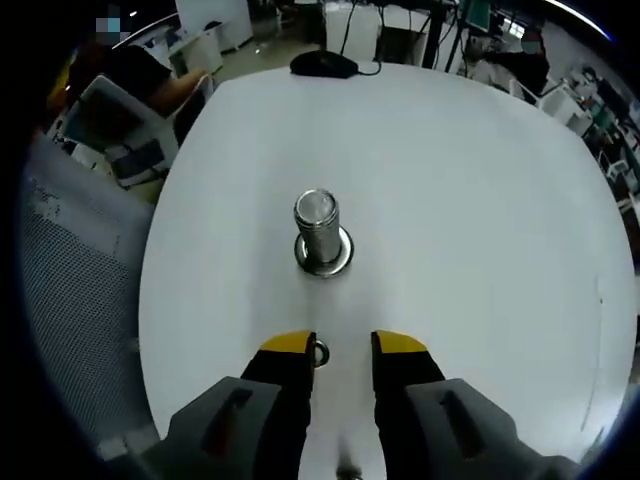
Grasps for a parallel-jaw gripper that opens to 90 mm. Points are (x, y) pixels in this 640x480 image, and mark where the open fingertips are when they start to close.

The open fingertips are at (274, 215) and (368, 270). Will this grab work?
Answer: Yes

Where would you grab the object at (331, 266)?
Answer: [[283, 244], [356, 222]]

